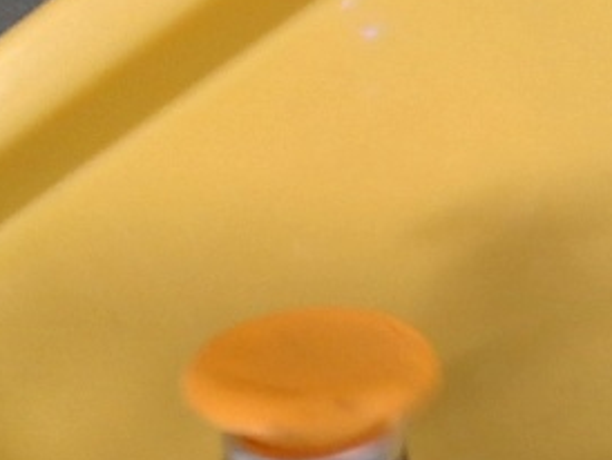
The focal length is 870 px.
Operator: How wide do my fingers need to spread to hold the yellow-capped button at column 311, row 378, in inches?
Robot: About 1.5 in
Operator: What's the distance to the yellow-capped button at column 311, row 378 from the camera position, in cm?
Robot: About 13.2 cm
